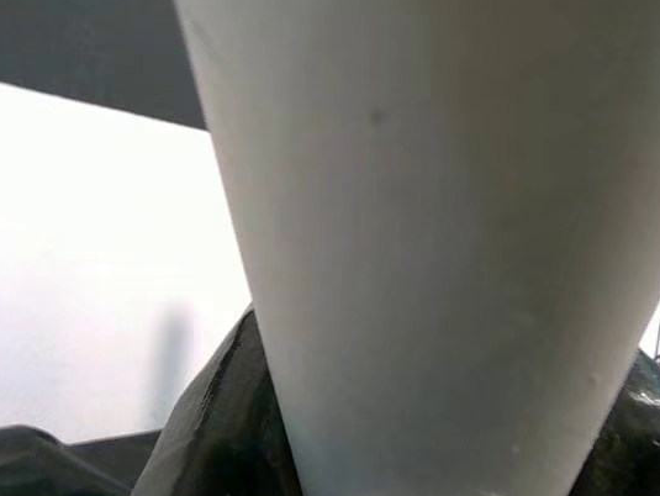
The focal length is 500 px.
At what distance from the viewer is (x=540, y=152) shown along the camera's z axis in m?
0.04

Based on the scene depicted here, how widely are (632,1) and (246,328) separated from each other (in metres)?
0.06

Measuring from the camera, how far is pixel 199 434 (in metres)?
0.06

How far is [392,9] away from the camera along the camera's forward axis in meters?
0.04

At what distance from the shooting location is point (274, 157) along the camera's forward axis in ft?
0.16

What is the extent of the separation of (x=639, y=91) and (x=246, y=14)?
3.4 cm

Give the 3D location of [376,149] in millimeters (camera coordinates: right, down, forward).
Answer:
(4, -9, 44)

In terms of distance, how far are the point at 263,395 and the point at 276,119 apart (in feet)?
0.12

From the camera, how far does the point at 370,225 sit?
0.158 feet

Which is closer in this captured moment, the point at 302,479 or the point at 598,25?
the point at 598,25

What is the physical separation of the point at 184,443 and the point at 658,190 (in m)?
0.06

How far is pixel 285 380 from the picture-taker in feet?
0.20

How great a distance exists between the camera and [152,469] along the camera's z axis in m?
0.06

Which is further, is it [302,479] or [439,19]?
[302,479]

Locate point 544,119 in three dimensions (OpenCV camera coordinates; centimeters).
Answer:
(1.8, -1.1, 4.1)

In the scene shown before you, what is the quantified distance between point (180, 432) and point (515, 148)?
5.1 centimetres

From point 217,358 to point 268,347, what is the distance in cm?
1.4

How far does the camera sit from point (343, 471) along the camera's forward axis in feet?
0.20

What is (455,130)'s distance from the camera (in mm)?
42

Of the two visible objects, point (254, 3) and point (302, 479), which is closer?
point (254, 3)

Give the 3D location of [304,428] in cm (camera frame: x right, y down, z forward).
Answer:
(-0.3, 2.2, 6.3)
